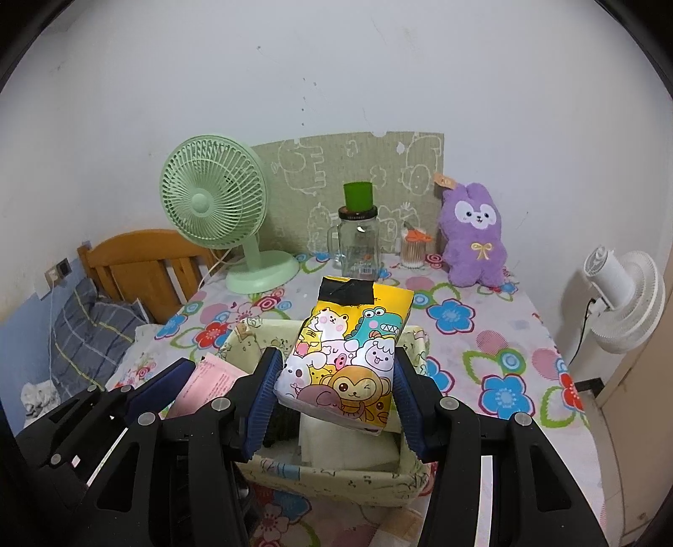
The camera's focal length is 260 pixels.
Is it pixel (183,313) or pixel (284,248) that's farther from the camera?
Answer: Pixel (284,248).
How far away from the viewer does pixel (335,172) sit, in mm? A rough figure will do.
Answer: Approximately 529 mm.
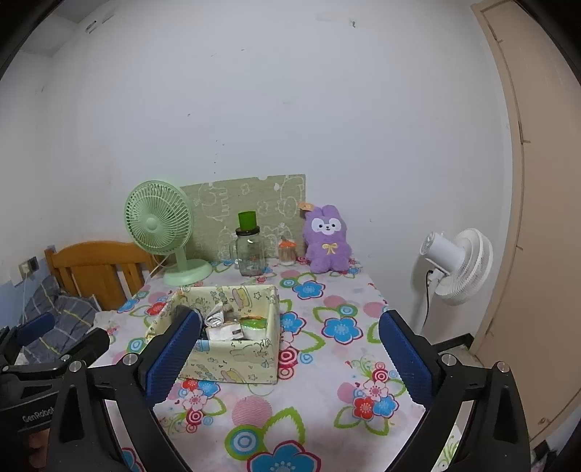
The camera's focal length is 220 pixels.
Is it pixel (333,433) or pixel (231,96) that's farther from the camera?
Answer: Pixel (231,96).
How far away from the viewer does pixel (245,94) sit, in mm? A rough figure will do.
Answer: Approximately 599 mm.
